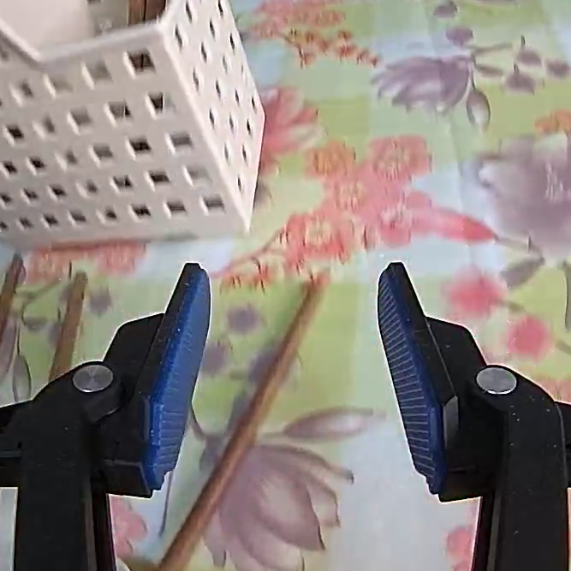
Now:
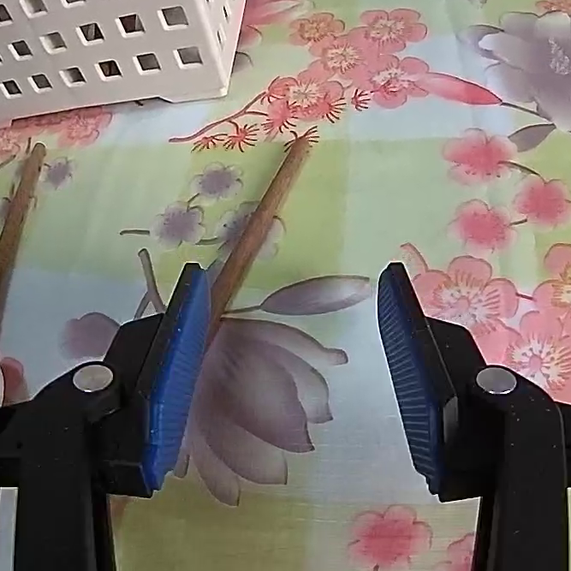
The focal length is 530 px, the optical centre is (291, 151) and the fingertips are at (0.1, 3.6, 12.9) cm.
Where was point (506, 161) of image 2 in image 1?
[497, 299]
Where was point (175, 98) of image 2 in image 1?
[201, 233]
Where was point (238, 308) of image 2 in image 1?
[264, 434]
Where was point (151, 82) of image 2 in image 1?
[179, 222]
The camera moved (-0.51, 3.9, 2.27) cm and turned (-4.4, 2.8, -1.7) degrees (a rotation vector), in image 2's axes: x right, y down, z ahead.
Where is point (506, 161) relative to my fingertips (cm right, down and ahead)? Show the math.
Match in image 1: (497, 299)
Lens distortion: too large to triangulate
Estimated depth ≈ 16.3 cm
Right of the camera ≈ 7.0 cm
Down from the camera ≈ 0.3 cm
From the fingertips = (right, down, depth) - fingertips = (7.0, 0.3, 16.3) - (0.1, 3.6, 12.9) = (6.9, -3.3, 3.4) cm
Between the fingers? no
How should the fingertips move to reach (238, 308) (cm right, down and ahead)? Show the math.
Match in image 1: (264, 434)
Lens distortion: too large to triangulate
Estimated depth ≈ 14.5 cm
Right of the camera = (x - centre x) × depth / focal length = (238 - 291) × 14.5 / 530 = -1.4 cm
Down from the camera = (y - centre y) × depth / focal length = (308 - 151) × 14.5 / 530 = 4.3 cm
From the fingertips = (right, down, depth) - fingertips = (-1.4, 4.3, 14.5) - (0.1, 3.6, 12.9) = (-1.5, 0.7, 1.6) cm
Between the fingers? maybe
